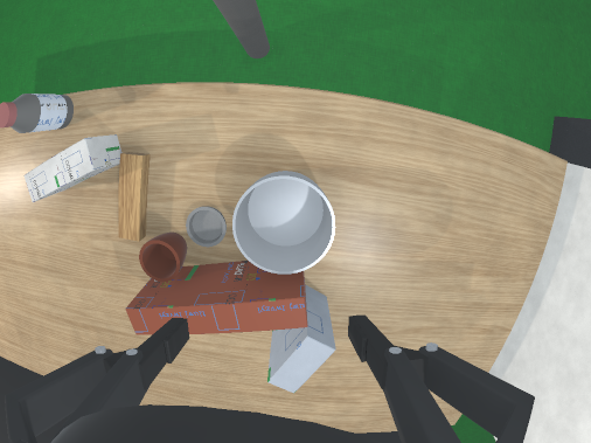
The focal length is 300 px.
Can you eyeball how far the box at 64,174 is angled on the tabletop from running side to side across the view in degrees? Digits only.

13

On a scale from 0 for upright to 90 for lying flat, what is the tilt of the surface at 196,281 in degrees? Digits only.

0

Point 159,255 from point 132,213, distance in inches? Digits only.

2.6

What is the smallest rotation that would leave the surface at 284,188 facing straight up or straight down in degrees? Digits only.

0

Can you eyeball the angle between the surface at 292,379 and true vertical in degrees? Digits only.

90

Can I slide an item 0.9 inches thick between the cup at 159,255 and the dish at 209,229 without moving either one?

No.

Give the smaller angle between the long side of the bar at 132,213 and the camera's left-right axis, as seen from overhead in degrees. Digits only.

79

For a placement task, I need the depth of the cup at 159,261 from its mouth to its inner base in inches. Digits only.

1.7

